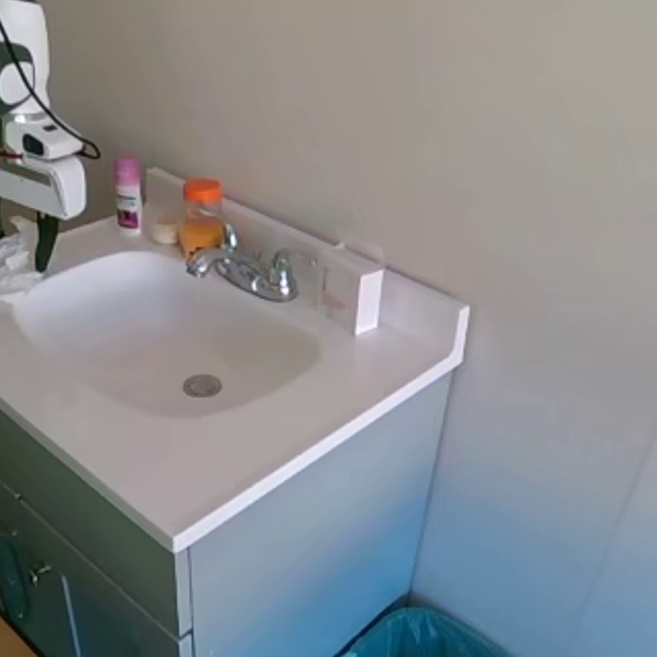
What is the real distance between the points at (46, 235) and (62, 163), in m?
0.11
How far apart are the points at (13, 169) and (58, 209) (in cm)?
8.3
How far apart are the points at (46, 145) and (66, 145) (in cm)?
2.9
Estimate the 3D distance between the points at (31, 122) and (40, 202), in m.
0.10
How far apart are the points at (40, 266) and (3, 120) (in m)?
0.20
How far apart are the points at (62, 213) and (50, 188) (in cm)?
3.4
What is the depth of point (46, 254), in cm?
110.3
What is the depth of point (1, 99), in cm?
90.2
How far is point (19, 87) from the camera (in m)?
0.93
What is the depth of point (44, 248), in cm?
109.1
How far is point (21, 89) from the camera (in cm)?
93.0
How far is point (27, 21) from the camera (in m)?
0.94
